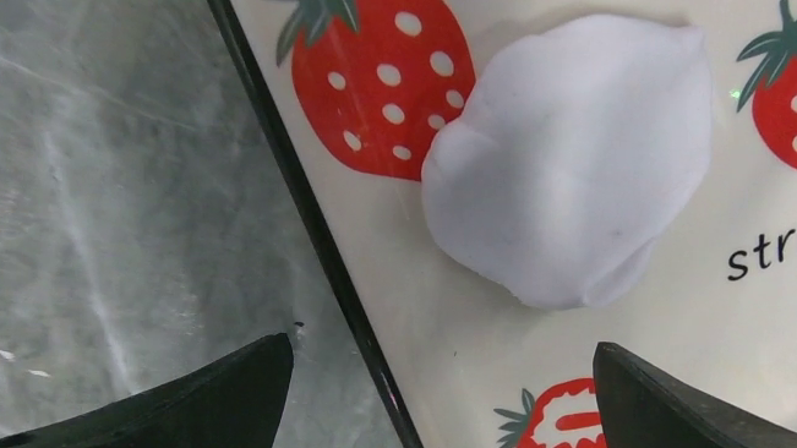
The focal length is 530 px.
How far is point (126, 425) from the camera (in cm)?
8.3
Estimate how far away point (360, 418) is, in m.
0.173
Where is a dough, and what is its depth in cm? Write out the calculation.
Location: (566, 164)
Edges: (491, 280), (654, 24)
Size in pixels = sqrt((654 - 491)^2 + (280 - 24)^2) = 303 px
Actual size: about 8.0 cm
Distance from the camera = focal length * actual size / size in pixels = 530 * 8.0 / 303 = 14.0 cm
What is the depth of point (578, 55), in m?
0.130
